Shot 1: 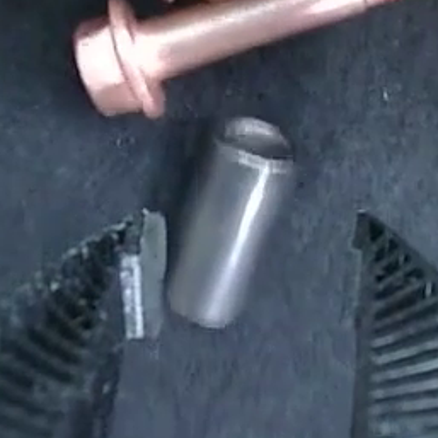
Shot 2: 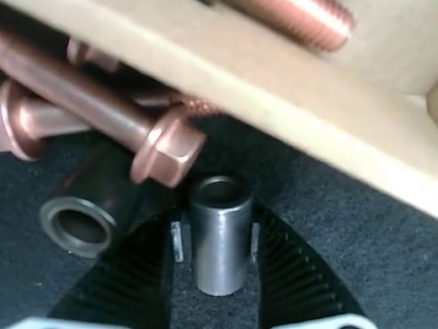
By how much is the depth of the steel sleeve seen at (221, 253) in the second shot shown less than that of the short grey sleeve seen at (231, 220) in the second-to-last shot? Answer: 2.4 cm
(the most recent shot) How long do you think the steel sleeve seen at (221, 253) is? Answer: about 4.0 cm
